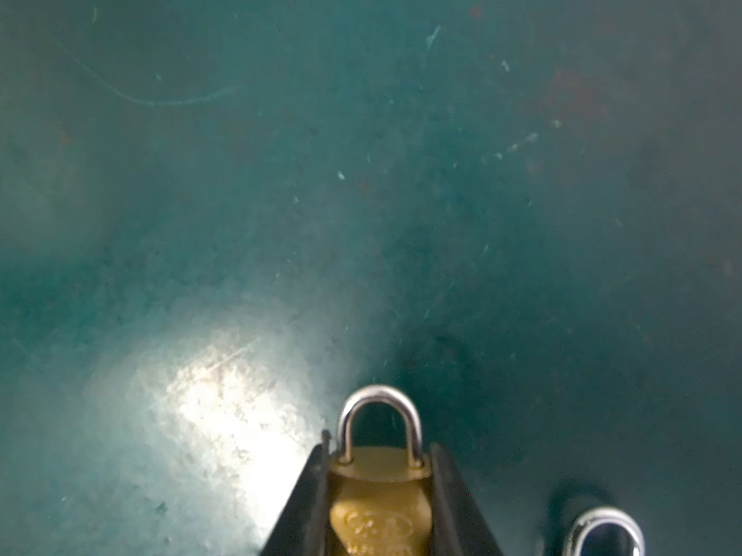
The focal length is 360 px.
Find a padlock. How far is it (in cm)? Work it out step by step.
Position in the image: (381, 478)
Opposite edges: (329, 483), (430, 482)
Span in the image = √((430 - 329)² + (483 - 482)²) = 101 px
Actual span ≈ 2.1 cm
Distance from the camera = focal length · actual span / span in the image = 360 · 2.1 / 101 = 7.5 cm
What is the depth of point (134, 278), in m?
0.11
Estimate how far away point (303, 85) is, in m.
0.11
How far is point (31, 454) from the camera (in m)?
0.11
